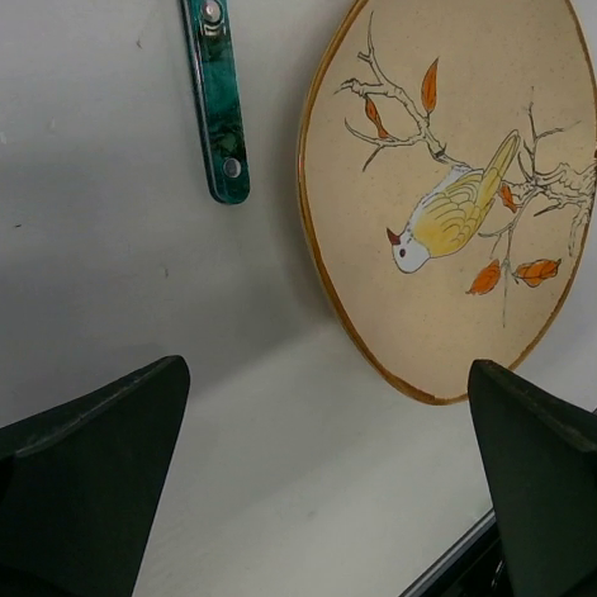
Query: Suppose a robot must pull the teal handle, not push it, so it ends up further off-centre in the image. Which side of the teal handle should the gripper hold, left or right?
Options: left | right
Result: left
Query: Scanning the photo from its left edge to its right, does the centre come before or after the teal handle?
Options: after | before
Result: after
